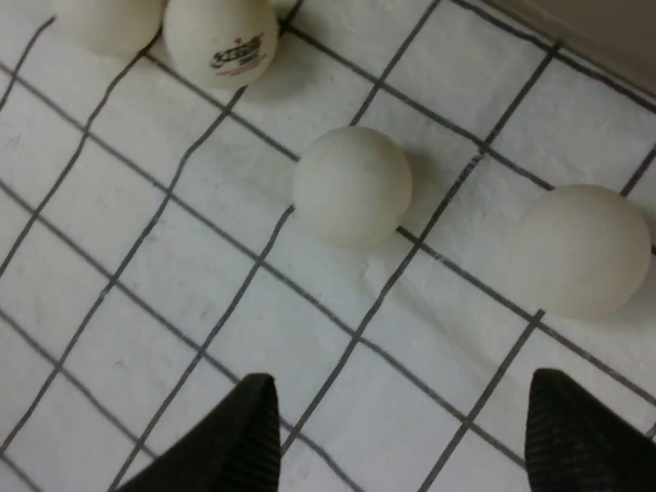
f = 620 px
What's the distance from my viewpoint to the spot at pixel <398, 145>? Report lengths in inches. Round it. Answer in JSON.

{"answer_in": 9}

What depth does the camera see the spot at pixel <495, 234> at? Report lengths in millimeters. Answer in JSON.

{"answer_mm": 208}

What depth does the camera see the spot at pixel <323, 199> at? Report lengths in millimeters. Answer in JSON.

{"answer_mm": 196}

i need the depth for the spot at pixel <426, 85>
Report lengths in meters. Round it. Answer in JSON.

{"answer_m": 0.23}

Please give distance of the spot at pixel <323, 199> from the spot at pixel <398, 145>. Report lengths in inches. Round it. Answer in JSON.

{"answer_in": 2}

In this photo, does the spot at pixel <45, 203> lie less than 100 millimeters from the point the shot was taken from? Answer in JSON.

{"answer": false}

